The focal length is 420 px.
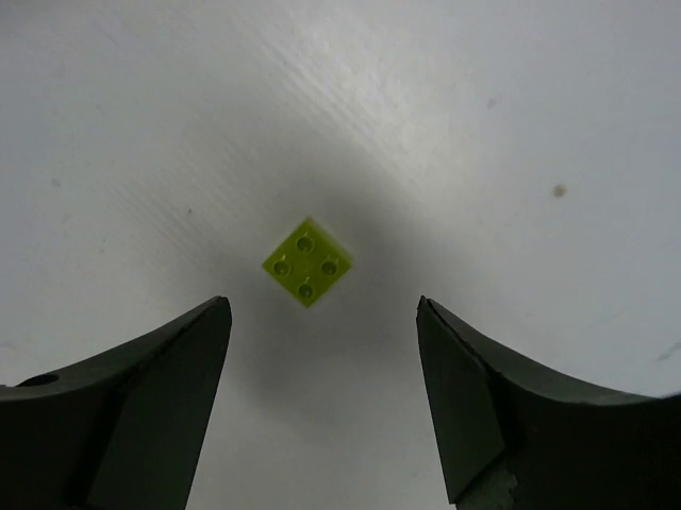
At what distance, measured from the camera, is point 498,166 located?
0.656 ft

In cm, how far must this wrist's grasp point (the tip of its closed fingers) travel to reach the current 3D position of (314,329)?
7.9

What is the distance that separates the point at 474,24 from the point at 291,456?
0.247 meters

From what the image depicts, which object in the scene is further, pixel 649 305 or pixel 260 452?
pixel 260 452

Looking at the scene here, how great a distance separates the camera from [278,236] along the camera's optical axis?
8.39 inches

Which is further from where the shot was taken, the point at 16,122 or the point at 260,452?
the point at 260,452

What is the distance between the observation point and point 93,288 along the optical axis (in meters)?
0.224

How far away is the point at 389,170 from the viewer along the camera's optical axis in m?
0.203

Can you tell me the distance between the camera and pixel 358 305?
221mm

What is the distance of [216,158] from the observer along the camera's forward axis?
0.205 m

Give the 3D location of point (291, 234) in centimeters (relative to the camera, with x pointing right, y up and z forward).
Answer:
(-2.3, 1.3, 19.4)

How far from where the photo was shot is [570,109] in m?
0.192

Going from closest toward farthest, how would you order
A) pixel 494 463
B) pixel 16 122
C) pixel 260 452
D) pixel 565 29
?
pixel 494 463 → pixel 565 29 → pixel 16 122 → pixel 260 452

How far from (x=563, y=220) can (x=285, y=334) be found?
0.154 meters

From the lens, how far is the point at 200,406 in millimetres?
121

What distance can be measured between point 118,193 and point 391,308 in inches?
5.99

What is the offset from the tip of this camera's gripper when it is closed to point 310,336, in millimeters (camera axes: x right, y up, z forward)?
(-10, -24, 77)

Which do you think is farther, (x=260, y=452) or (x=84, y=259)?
(x=260, y=452)

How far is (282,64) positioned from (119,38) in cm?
7.7

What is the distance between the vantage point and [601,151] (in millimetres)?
196

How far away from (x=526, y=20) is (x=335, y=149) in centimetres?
10.2

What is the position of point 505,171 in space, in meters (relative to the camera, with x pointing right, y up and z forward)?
(0.080, 0.043, 0.201)

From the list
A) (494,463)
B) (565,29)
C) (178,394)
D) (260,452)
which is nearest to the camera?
(494,463)

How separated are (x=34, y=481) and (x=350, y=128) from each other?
0.575 feet

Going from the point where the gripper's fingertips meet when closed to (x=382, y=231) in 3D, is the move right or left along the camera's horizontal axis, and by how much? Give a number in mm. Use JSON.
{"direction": "right", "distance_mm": 27}

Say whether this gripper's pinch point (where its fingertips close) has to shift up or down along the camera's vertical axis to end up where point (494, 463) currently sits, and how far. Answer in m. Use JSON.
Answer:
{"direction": "down", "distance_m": 0.021}

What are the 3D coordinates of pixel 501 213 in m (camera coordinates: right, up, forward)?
(0.080, 0.024, 0.206)
